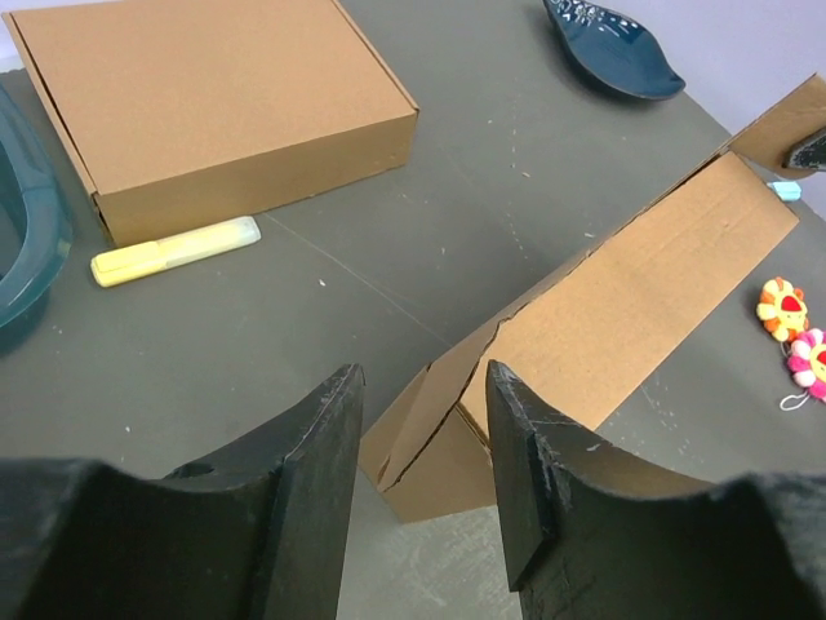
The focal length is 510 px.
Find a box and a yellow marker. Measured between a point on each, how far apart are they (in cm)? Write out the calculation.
Box: at (201, 113), depth ≈ 37.0 cm
Yellow marker: at (145, 258), depth ≈ 35.7 cm
Gap across the image ≈ 11.5 cm
Depth gap = 37.0 − 35.7 = 1.3 cm
Distance = √(gap across the image² + depth gap²) = √(11.5² + 1.3²) = 11.6 cm
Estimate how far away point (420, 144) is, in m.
0.50
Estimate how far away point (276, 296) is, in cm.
38.8
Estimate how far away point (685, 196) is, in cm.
28.6
